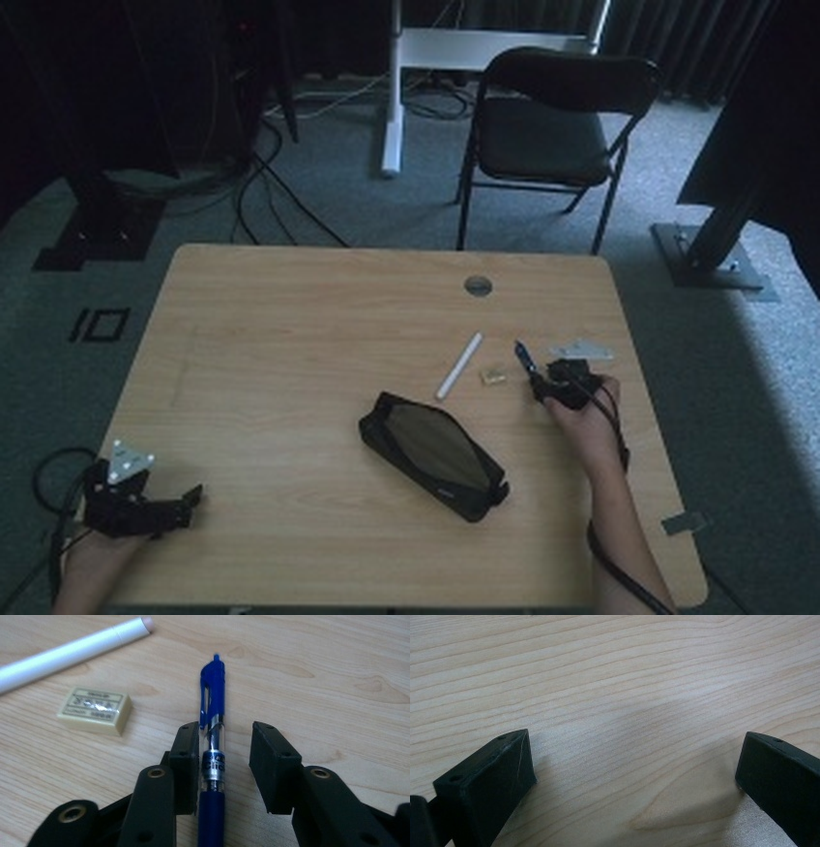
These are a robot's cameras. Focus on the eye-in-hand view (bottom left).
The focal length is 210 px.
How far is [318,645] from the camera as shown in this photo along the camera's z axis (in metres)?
0.168

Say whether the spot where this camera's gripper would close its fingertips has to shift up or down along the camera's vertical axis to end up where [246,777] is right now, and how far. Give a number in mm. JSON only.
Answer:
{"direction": "down", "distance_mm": 18}

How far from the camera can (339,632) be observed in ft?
0.588

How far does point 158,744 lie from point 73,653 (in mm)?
87

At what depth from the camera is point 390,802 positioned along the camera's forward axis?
107 millimetres

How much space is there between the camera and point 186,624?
17.2cm

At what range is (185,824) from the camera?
0.315 feet

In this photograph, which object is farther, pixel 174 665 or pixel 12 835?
pixel 174 665

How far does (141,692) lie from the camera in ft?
0.440

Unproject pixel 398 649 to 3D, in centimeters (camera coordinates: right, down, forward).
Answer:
(15.9, -6.7, 17.1)

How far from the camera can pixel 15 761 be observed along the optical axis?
0.107m

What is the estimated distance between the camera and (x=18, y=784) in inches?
4.00

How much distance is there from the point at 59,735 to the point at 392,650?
0.250 m

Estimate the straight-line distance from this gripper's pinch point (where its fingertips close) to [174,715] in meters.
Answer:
0.034

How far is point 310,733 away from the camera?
12.6cm

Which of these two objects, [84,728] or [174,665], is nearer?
[84,728]

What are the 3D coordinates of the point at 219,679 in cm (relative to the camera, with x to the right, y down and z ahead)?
(0.9, -3.2, 13.0)

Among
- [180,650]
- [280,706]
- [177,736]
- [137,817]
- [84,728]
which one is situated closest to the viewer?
[137,817]

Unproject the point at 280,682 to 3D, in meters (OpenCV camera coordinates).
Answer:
(0.053, -0.034, 0.146)

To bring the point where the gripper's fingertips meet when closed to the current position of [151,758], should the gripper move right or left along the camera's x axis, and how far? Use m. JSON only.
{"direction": "left", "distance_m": 0.037}

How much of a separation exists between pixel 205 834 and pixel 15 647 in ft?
0.590

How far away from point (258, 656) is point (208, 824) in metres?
0.124

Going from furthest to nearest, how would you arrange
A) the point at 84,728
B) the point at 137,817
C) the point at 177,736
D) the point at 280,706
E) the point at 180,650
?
the point at 180,650, the point at 280,706, the point at 84,728, the point at 177,736, the point at 137,817

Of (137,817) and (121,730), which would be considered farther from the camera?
(121,730)

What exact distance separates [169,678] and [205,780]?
0.077 meters

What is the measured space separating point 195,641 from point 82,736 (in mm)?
105

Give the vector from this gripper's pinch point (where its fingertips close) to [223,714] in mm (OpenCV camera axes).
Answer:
(2, -16, 10)
